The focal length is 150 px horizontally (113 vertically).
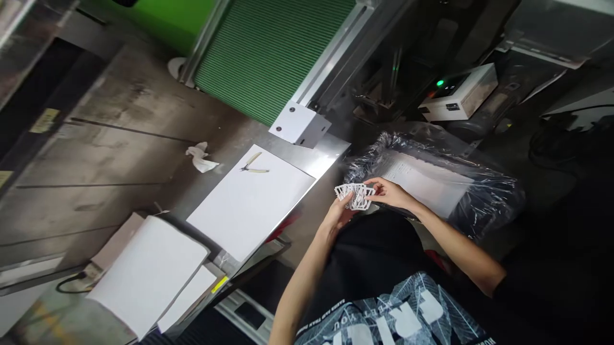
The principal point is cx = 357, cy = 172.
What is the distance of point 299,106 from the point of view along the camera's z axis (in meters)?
0.315

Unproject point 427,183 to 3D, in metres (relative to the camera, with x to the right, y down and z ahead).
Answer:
(0.356, 0.076, 0.770)

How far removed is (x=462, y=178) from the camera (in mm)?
753

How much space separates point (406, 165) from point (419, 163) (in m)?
0.068

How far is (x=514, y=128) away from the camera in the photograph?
3.680 ft

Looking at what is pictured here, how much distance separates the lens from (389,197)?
38.0 cm

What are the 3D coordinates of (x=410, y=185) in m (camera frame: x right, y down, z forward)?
(0.279, 0.090, 0.785)

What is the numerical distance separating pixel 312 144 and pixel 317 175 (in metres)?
0.197

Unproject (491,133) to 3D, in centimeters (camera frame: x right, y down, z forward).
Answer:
(66.6, -25.6, 75.0)

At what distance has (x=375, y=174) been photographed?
2.621ft

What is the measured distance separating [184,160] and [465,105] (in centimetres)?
122.5

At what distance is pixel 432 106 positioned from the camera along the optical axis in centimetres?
74.9

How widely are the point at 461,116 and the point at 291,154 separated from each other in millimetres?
760

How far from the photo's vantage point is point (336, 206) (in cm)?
40.1

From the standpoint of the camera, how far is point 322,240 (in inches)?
14.46

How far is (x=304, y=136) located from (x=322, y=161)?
0.213m

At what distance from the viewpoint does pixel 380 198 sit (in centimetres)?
38.6

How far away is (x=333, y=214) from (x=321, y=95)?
370 millimetres
